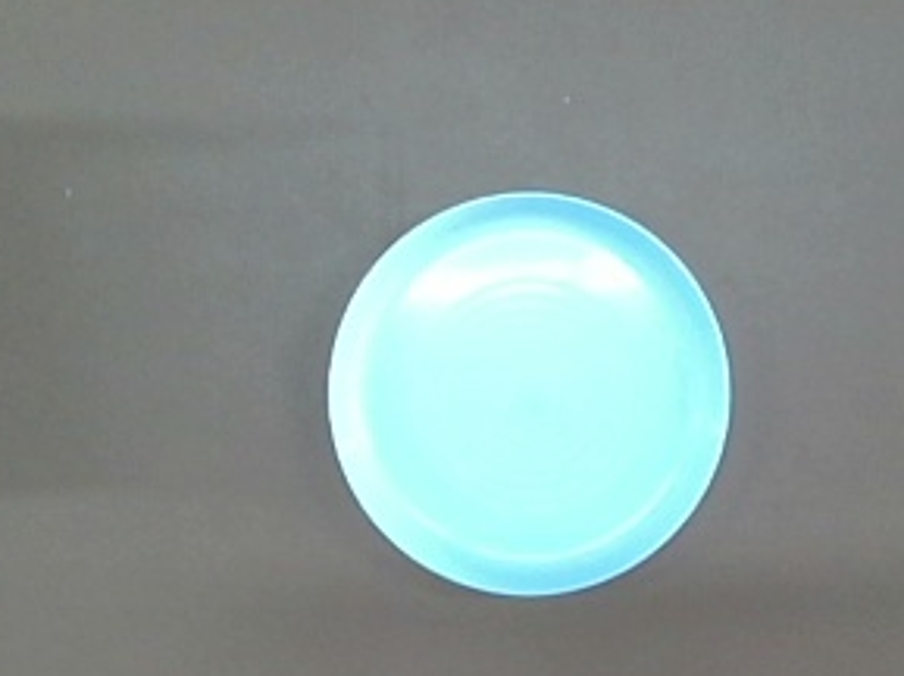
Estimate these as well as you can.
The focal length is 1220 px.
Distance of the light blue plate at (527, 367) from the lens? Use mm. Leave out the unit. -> 560
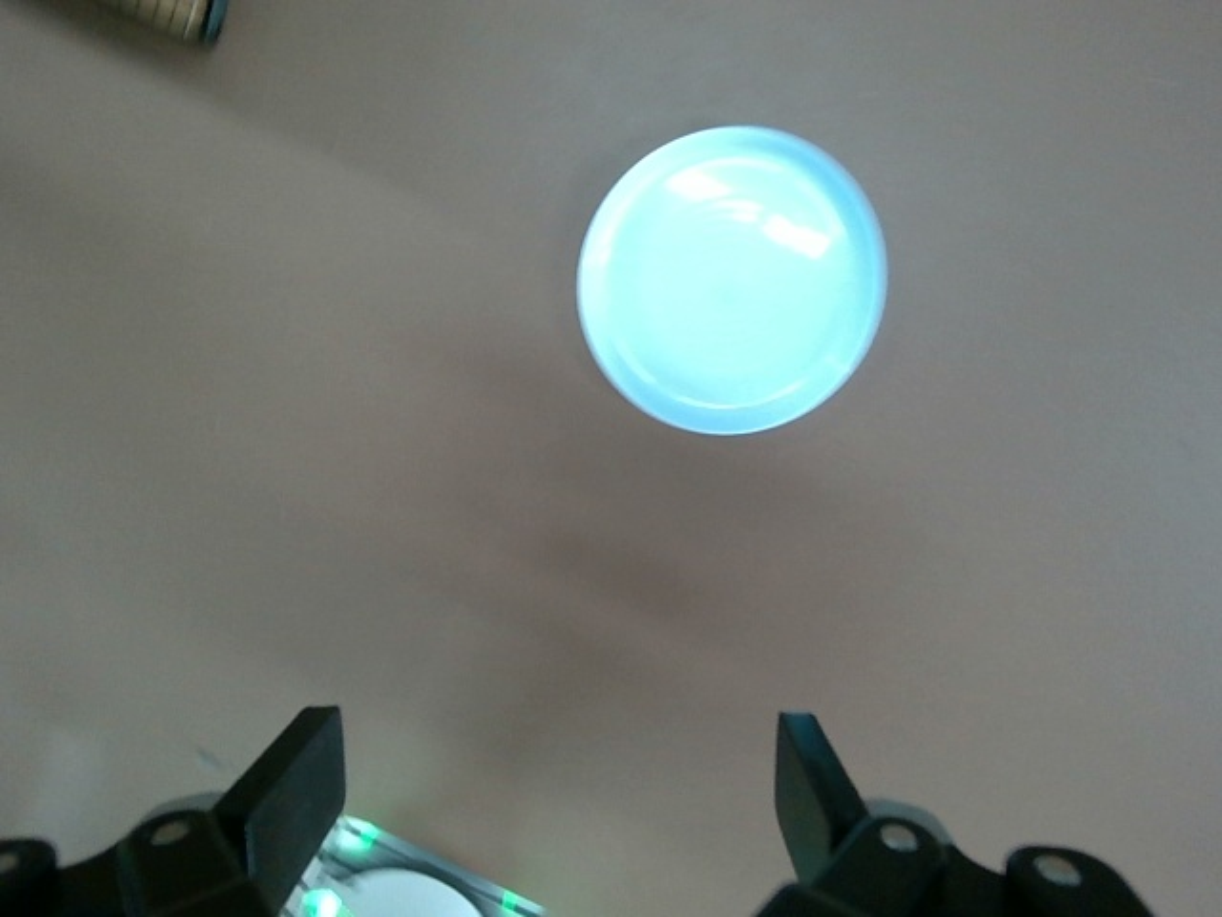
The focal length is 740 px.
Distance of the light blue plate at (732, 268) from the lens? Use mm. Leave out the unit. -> 454
